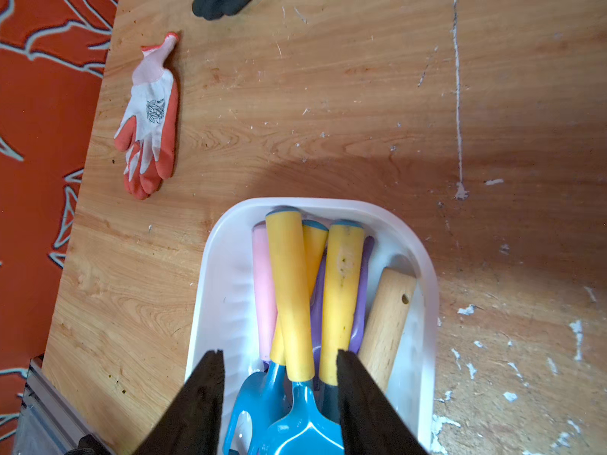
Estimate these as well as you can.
Identify whichever of the surface at x=399, y=372 and the orange-and-white glove lies farther from the camera. Write missing for anything that's not in the picture.
The orange-and-white glove is the farther one.
What's the z-distance of the wooden handle from the camera? Use centimetres. A rough figure will do. Write missing for anything that's not in the picture.
It's 18 cm away.
